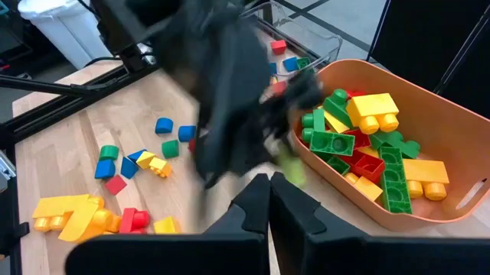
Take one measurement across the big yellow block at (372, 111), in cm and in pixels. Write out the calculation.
Real size ≈ 6.3 cm
Edge pixels: (370, 94), (375, 132)
Size in the image = √((375 − 370)² + (132 − 94)²) = 38 px
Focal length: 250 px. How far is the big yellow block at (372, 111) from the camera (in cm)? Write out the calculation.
Distance from the camera = focal length × real size / size in the image = 250 × 6.3 / 38 = 41.4 cm
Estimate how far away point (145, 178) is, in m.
0.500
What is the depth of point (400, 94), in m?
0.398
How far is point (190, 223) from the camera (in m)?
0.434
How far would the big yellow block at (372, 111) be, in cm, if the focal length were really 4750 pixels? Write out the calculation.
Distance from the camera = focal length × real size / size in the image = 4750 × 6.3 / 38 = 787.5 cm
